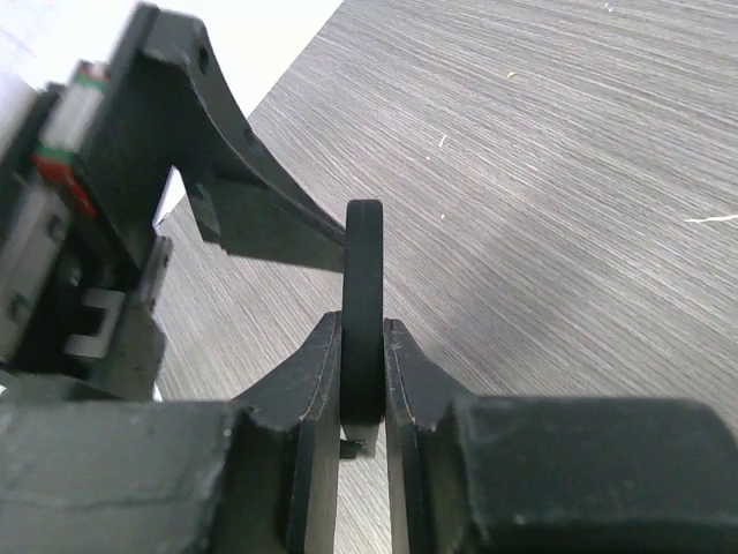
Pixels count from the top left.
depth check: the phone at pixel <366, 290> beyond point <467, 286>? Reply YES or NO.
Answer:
NO
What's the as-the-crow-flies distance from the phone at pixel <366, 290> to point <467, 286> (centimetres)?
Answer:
17.9 centimetres
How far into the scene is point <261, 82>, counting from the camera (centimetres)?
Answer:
52.8 centimetres
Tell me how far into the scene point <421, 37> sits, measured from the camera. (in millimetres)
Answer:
403 millimetres
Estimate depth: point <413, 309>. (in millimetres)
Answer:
311 millimetres
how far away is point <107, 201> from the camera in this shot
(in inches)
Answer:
4.7 inches
